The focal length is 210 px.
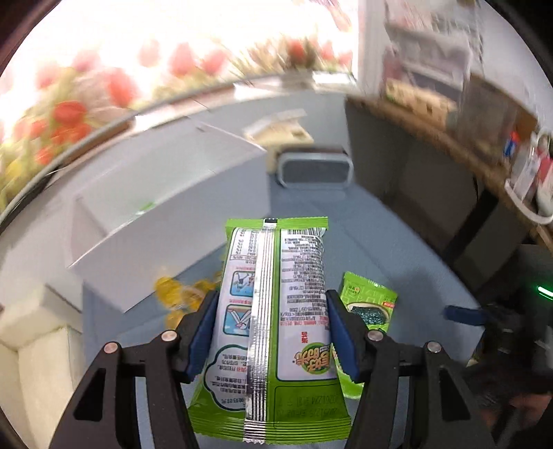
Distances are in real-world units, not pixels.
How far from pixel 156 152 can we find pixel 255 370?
393 mm

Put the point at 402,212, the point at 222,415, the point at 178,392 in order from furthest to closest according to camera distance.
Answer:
the point at 402,212, the point at 222,415, the point at 178,392

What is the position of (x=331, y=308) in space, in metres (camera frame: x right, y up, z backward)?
(0.030, -0.035, -0.100)

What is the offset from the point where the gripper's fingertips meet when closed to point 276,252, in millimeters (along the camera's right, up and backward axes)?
(2, 26, 1)

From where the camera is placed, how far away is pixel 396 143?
887 millimetres

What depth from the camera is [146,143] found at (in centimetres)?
40.3

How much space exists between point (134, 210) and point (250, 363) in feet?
1.315

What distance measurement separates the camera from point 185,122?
1.385 ft

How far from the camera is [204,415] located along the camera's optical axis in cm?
6.9

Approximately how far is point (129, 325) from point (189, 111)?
47.1 centimetres

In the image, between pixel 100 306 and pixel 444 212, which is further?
pixel 444 212

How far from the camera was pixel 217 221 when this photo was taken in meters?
0.278

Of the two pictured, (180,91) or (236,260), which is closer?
(236,260)

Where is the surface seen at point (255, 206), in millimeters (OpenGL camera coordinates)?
(-25, 48, -314)

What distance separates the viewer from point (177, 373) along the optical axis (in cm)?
6.0

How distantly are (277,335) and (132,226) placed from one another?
0.188 meters

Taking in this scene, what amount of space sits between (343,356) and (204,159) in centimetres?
43.4

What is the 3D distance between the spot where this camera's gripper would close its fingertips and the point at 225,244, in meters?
0.198

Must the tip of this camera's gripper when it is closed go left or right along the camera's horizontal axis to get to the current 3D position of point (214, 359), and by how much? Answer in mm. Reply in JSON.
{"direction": "left", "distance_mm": 28}

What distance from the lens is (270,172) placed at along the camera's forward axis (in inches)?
16.57

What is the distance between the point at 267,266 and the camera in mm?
122

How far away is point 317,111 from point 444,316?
634 millimetres

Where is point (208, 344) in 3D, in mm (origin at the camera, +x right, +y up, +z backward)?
(-31, -51, -90)

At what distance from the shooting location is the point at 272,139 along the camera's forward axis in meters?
0.375

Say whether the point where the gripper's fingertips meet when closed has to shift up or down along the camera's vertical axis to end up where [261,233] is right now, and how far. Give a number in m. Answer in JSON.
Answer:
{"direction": "up", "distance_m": 0.038}

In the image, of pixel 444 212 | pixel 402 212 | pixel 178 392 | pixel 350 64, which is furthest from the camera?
pixel 402 212

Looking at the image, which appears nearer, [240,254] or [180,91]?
[240,254]
